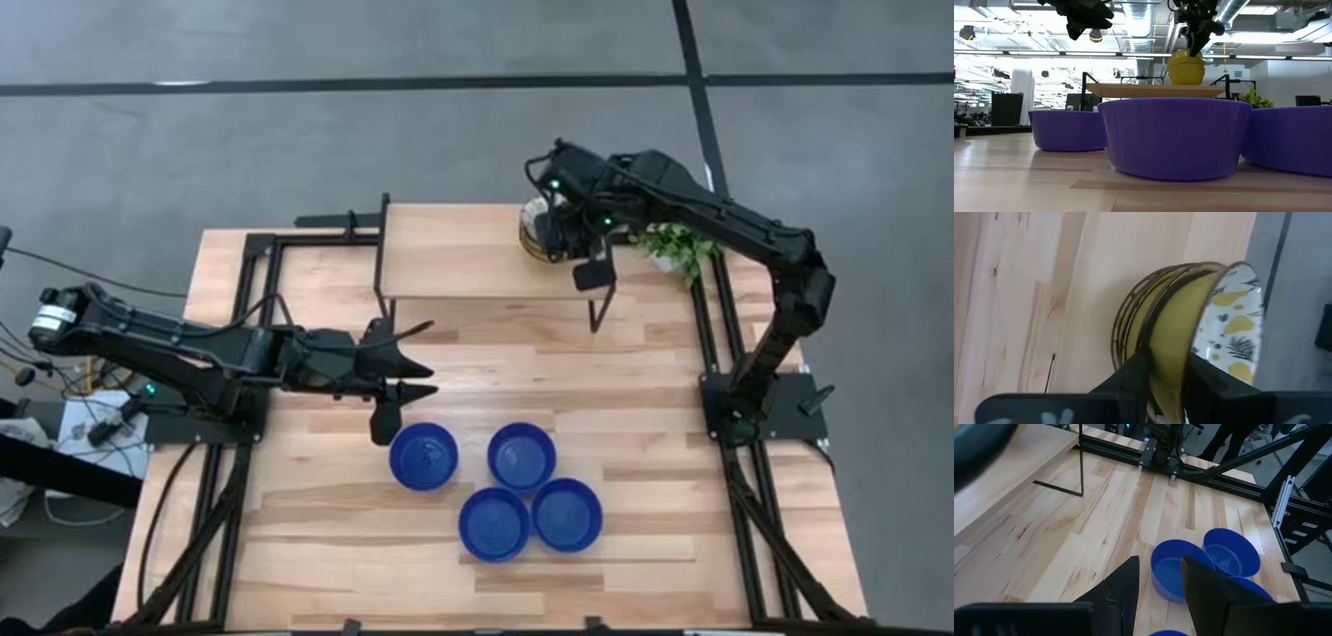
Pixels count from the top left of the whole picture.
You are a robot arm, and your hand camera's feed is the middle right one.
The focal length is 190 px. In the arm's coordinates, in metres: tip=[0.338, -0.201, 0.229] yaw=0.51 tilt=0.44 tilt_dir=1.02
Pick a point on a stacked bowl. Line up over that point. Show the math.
Stacked bowl: at (1191, 324)
Where the gripper would land: (1097, 311)
Offset right in the picture ≈ 0.000 m
Offset up in the picture ≈ 0.021 m (as if seen from straight overhead; perspective puts the point's pixel below the landing spot)
Picture right, in the arm's axes = (cos(yaw), sin(yaw)) = (cos(0.51), sin(0.51)) = (0.873, 0.488)
Picture up, in the arm's axes = (-sin(yaw), cos(yaw)) = (-0.488, 0.873)
Move = offset right × picture right + offset up × picture up = 0.000 × (0.873, 0.488) + 0.021 × (-0.488, 0.873) = (-0.010, 0.018) m
Goal = tip + move = (0.338, -0.201) + (-0.010, 0.018) = (0.328, -0.183) m
Distance to move = √((-0.010)² + 0.018²) = 0.021 m
Lined up before moving (within 0.02 m)? 0.021 ≥ 0.02, so no
